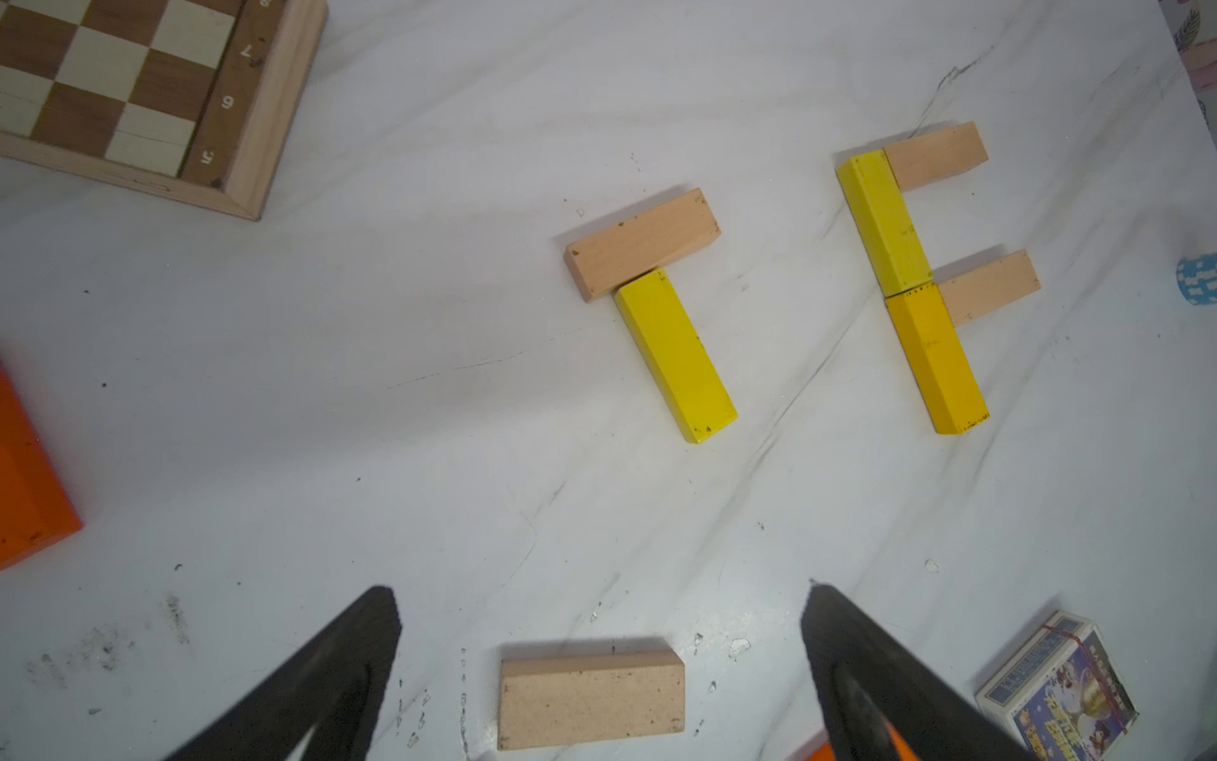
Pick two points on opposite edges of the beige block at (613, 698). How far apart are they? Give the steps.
Real size ≈ 8.8 cm
Endpoints: (499, 706), (685, 694)
Size in the image = sqrt((685 - 499)^2 + (706 - 694)^2) = 186 px
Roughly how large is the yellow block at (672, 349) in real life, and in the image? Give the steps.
Real size ≈ 8.8 cm
Endpoints: (636, 279), (715, 432)
Size in the image = sqrt((715 - 636)^2 + (432 - 279)^2) = 172 px
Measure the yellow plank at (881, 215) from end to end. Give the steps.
Real size ≈ 8.7 cm
Endpoints: (858, 156), (909, 288)
Size in the image = sqrt((909 - 858)^2 + (288 - 156)^2) = 142 px
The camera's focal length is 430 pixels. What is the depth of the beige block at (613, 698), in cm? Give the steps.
Distance = focal length * real size / size in the image = 430 * 8.8 / 186 = 20.3 cm
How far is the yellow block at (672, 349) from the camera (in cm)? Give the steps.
Distance = focal length * real size / size in the image = 430 * 8.8 / 172 = 22.0 cm
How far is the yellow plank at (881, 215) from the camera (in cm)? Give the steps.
Distance = focal length * real size / size in the image = 430 * 8.7 / 142 = 26.3 cm
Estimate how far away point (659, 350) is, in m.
0.230
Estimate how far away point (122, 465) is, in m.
0.184
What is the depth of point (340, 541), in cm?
19.8
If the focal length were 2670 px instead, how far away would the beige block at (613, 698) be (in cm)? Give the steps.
Distance = focal length * real size / size in the image = 2670 * 8.8 / 186 = 126.3 cm
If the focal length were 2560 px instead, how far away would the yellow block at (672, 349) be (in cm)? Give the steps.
Distance = focal length * real size / size in the image = 2560 * 8.8 / 172 = 131.0 cm
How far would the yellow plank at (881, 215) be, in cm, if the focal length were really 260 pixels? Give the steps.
Distance = focal length * real size / size in the image = 260 * 8.7 / 142 = 15.9 cm
